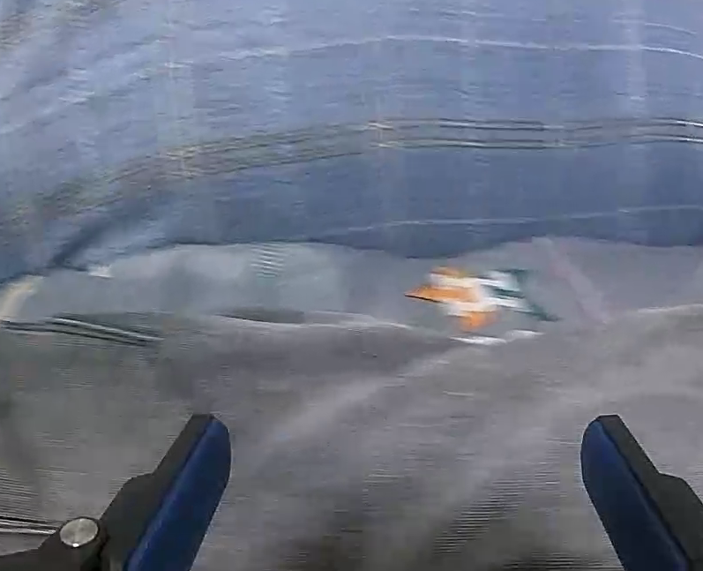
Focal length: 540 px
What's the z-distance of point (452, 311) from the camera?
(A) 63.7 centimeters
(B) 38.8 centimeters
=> (B) 38.8 centimeters
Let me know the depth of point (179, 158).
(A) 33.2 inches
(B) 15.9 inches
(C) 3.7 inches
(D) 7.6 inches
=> (B) 15.9 inches
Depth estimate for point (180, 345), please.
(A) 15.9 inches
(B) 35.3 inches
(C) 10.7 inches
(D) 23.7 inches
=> (C) 10.7 inches
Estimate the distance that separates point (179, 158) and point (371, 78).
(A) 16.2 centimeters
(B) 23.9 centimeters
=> (A) 16.2 centimeters
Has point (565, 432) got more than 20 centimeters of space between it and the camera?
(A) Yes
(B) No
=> (A) Yes
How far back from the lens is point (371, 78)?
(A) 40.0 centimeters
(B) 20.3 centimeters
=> (A) 40.0 centimeters
